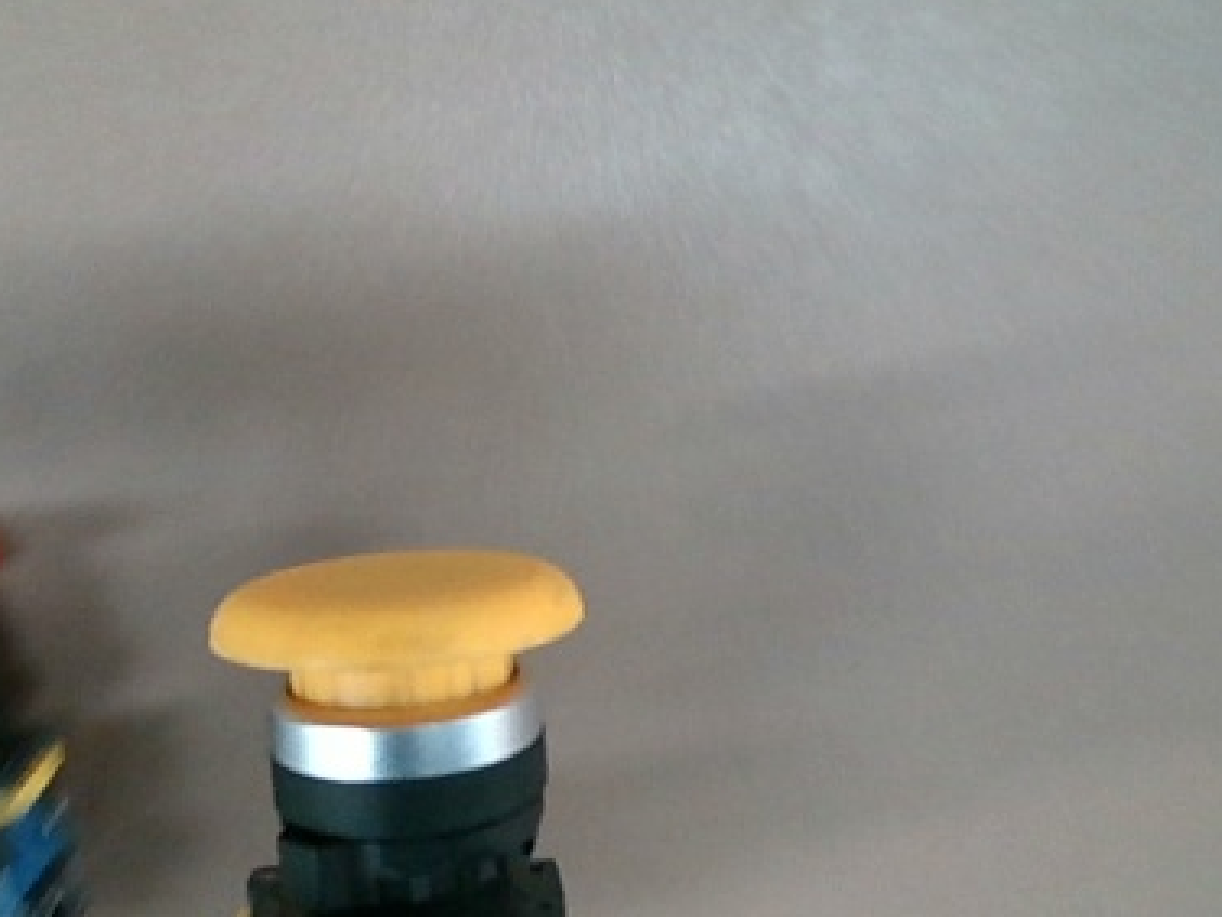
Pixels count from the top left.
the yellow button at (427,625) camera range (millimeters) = 132
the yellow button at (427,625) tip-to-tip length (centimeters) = 3.9
